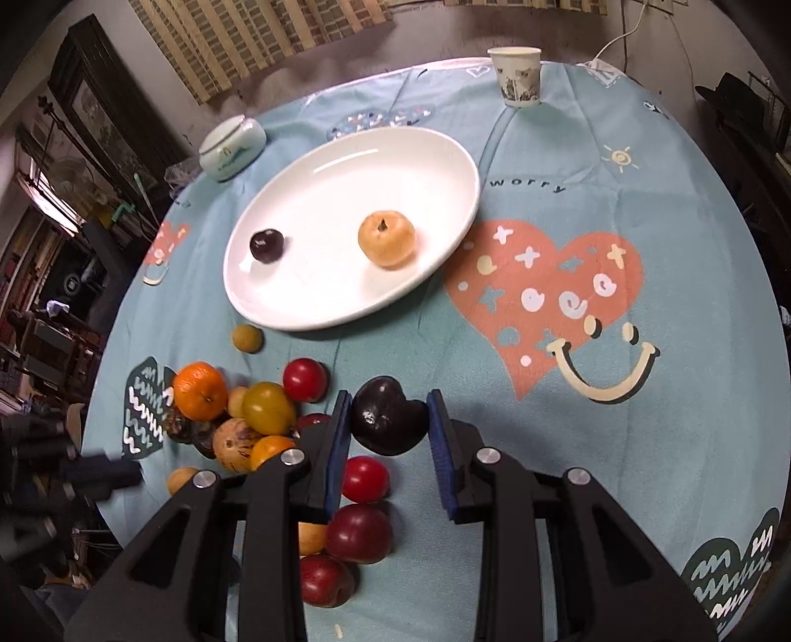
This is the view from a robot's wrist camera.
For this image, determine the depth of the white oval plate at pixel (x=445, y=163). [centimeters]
25.1 centimeters or so.

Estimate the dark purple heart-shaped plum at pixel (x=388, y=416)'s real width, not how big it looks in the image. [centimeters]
Probably around 3.2 centimeters.

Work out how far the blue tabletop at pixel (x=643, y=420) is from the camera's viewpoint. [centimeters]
I'd say 13.1 centimeters.

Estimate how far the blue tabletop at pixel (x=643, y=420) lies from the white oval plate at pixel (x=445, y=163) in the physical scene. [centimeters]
Around 26.1 centimeters, point to point.

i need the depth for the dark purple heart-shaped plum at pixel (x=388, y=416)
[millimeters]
111 millimeters, roughly.

